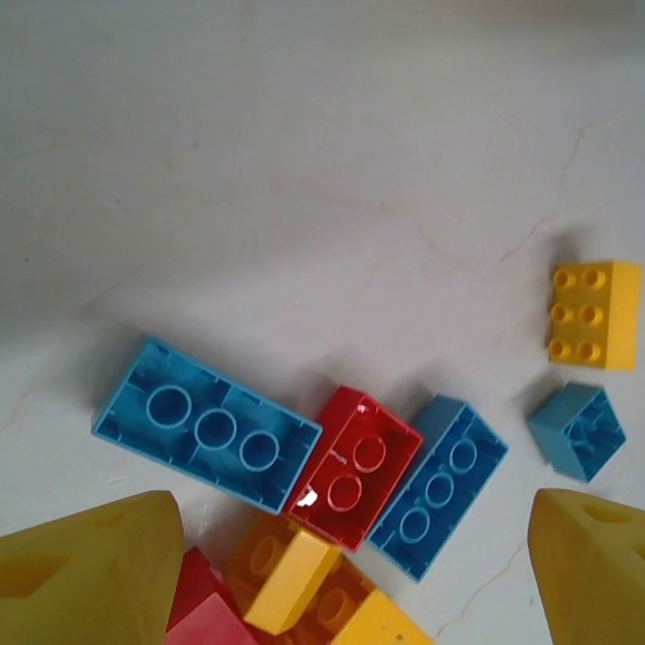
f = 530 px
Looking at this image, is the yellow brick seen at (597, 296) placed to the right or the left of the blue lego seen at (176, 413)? right
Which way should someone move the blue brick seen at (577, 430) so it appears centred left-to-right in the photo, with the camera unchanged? left
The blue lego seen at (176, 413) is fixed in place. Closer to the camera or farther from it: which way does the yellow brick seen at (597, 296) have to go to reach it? closer
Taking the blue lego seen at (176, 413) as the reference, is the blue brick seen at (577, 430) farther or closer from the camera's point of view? farther
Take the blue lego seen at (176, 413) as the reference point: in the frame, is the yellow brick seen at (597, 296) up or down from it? up
